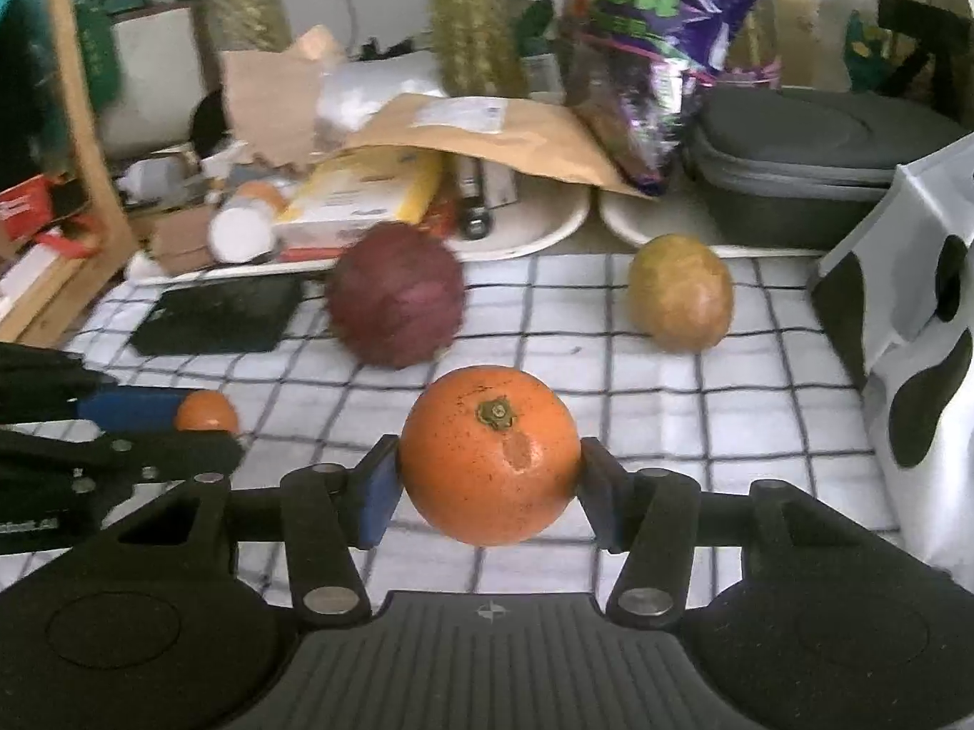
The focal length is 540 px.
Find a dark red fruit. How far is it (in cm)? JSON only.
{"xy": [395, 287], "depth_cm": 25.0}
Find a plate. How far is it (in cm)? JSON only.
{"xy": [550, 210], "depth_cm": 36.8}
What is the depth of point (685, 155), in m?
0.326
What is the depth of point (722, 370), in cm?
24.7
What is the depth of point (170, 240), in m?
0.375
